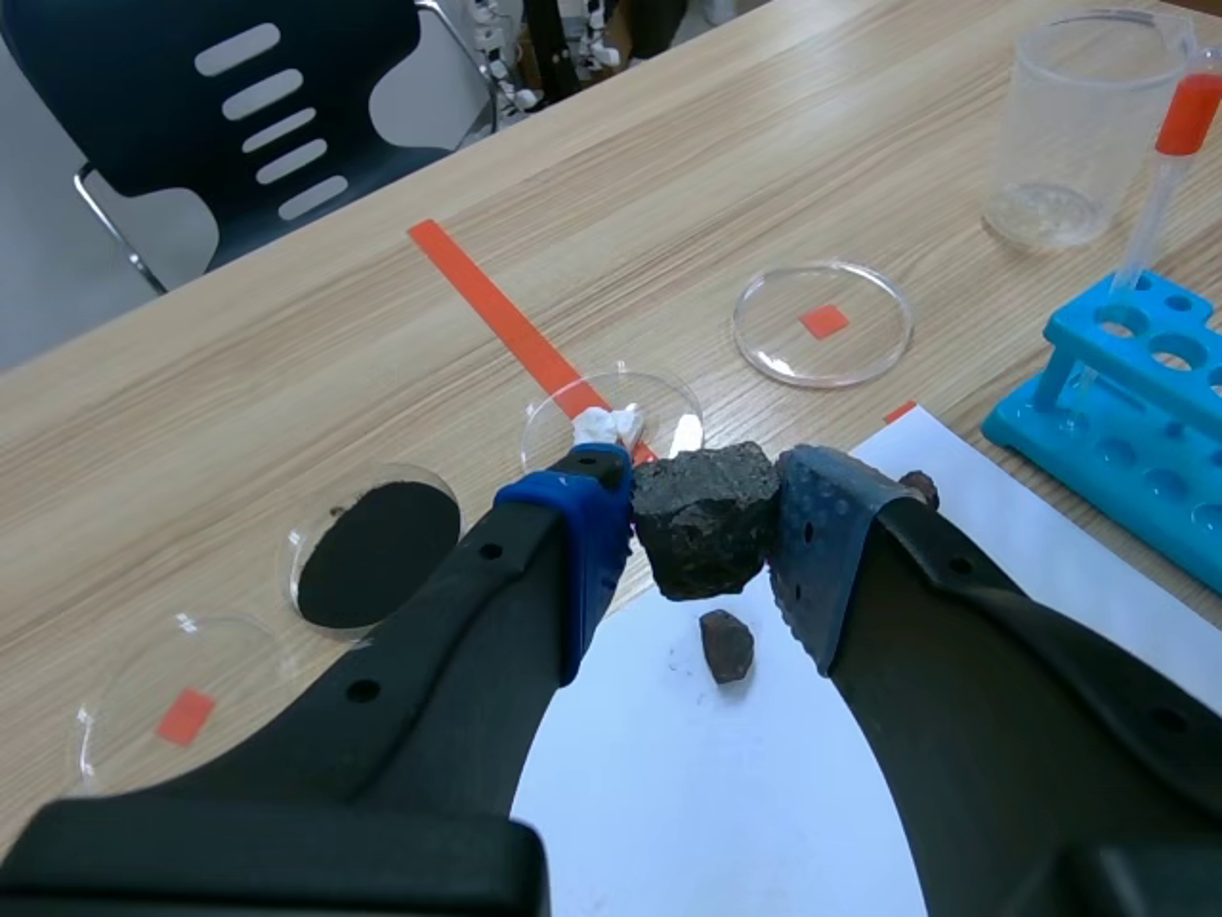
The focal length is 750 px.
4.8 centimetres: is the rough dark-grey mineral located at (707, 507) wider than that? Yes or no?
No.
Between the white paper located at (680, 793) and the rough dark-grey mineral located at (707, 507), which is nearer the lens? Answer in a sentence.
It's the rough dark-grey mineral.
